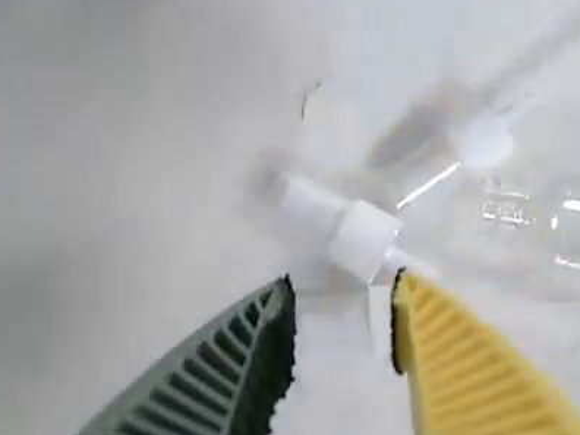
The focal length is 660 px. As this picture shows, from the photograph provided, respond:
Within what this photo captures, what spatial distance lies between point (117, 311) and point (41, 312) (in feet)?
0.078

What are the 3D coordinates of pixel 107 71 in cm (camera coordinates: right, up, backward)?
(-6.1, 4.9, -22.5)

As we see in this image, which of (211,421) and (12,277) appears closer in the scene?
(211,421)

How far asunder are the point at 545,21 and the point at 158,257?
0.505 feet

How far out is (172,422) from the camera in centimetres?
9.2

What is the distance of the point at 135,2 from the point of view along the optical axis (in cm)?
22.7

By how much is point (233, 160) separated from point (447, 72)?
3.10 inches

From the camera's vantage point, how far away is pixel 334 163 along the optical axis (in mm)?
220

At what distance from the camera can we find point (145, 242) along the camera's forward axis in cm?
22.0

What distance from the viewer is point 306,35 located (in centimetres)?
22.3

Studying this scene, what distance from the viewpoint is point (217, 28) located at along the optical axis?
225mm

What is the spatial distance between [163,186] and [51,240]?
0.128ft

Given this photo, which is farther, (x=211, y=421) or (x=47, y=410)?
(x=47, y=410)

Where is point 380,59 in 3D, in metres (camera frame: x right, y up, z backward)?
(0.031, 0.054, -0.222)

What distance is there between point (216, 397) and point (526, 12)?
0.183m

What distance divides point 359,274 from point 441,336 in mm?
107

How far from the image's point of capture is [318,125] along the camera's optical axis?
0.724ft

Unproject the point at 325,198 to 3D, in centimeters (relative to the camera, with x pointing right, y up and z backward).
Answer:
(1.2, 0.6, -21.9)

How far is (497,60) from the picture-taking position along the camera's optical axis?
220 millimetres

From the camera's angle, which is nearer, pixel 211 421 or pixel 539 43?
pixel 211 421

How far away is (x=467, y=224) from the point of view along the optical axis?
0.711 feet
